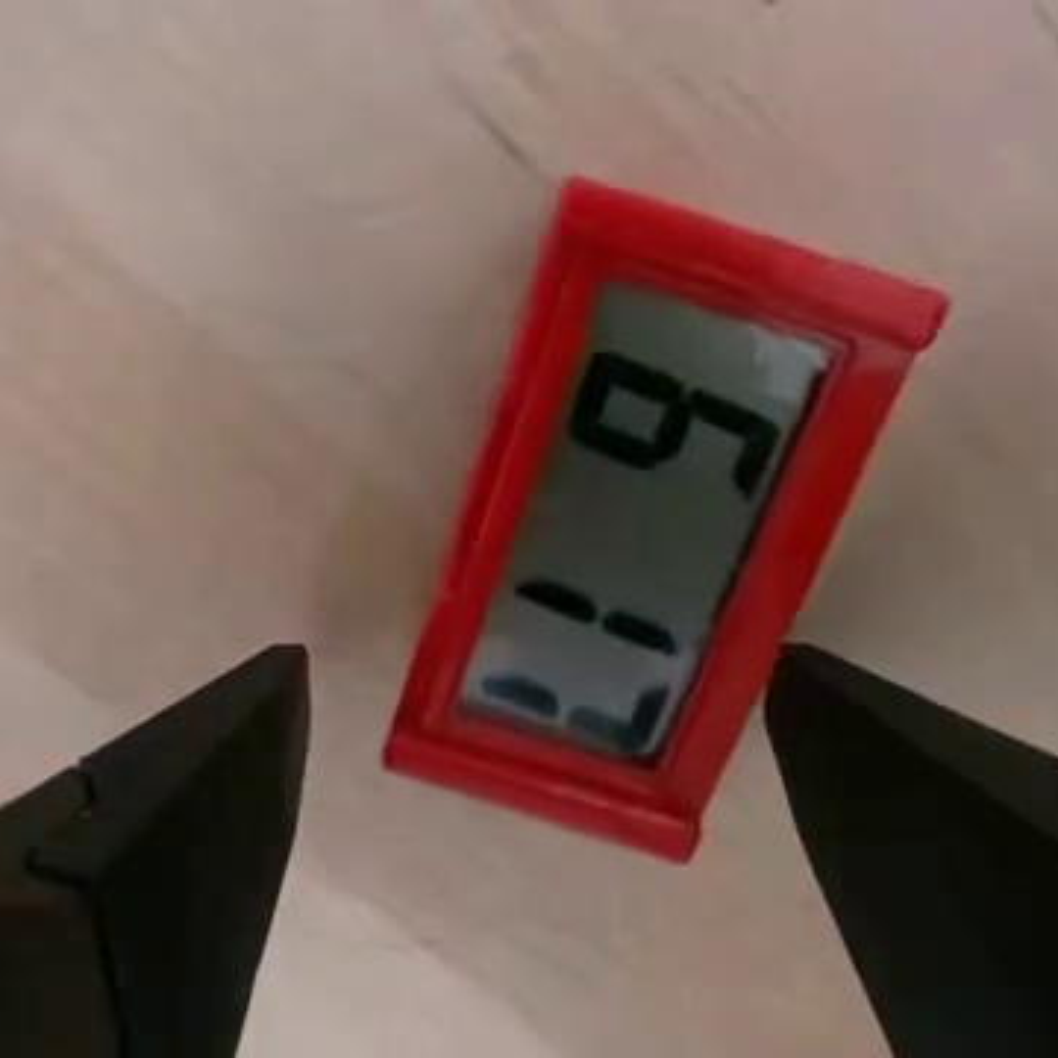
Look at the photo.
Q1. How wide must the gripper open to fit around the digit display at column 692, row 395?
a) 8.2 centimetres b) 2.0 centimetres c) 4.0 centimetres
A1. b) 2.0 centimetres

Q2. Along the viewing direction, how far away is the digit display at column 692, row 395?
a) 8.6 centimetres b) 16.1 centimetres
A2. a) 8.6 centimetres

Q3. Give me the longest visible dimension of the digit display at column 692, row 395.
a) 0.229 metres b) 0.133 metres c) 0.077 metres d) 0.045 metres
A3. d) 0.045 metres

